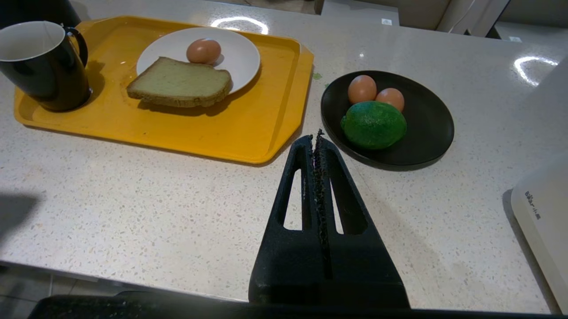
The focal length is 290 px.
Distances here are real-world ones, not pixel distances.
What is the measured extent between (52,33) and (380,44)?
54.7 cm

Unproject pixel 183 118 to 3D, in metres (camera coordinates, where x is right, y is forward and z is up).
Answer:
(-0.153, 0.429, 0.064)

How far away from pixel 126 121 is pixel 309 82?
0.279 meters

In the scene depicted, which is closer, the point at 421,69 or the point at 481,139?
the point at 481,139

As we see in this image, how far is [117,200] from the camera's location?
34.8 centimetres

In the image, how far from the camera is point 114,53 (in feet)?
1.681

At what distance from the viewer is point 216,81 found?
0.435 metres

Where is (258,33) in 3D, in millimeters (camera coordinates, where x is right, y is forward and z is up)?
(-53, 550, 246)

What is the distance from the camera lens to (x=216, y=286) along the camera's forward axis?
296 millimetres

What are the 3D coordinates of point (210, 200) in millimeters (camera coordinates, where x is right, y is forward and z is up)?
(-92, 353, -48)

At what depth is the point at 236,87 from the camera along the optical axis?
446mm

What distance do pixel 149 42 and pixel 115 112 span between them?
185 millimetres

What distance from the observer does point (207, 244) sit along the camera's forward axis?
0.321 meters

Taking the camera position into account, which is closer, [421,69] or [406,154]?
[406,154]

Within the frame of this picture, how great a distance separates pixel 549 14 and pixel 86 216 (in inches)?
95.62

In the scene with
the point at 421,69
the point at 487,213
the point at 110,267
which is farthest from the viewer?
the point at 421,69

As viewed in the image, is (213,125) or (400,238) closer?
(400,238)

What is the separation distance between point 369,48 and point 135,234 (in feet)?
1.687

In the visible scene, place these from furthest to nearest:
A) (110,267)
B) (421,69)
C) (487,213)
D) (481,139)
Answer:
(421,69) → (481,139) → (487,213) → (110,267)

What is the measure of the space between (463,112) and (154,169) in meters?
0.482

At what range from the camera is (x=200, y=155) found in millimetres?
391

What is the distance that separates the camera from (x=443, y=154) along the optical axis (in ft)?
1.311

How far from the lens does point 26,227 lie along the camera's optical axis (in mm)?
323
